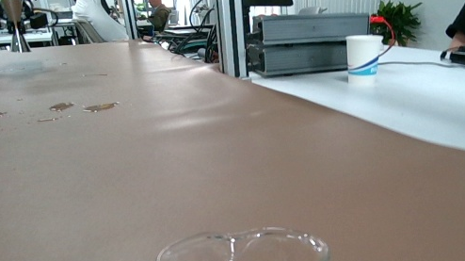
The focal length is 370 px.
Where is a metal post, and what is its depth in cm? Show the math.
Location: (229, 4)
Endpoints: (216, 7), (241, 6)
Span in the image = √((241 - 216)² + (7 - 6)²) = 25 px
Real span ≈ 4.3 cm
Distance from the camera = focal length × real span / span in the image = 370 × 4.3 / 25 = 63.6 cm
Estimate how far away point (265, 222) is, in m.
0.248
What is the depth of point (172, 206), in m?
0.272
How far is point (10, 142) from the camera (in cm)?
41.4
